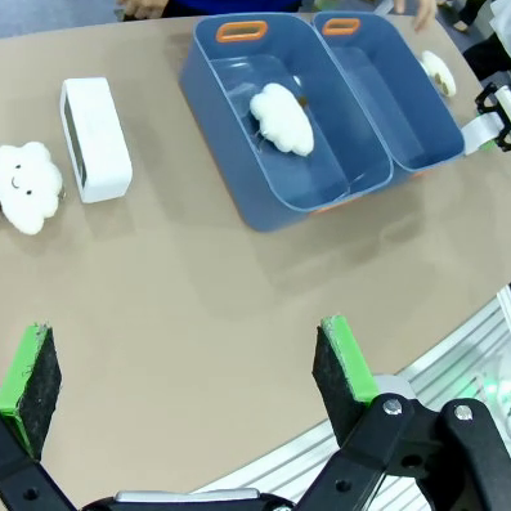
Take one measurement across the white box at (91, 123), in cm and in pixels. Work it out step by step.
Physical span ≈ 13.7 cm
Edge pixels: (80, 78), (110, 198)
Span in pixels = √((110 - 80)² + (198 - 78)²) = 124 px
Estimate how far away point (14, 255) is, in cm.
47.1
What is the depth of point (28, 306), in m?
0.455
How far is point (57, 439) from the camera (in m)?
0.411
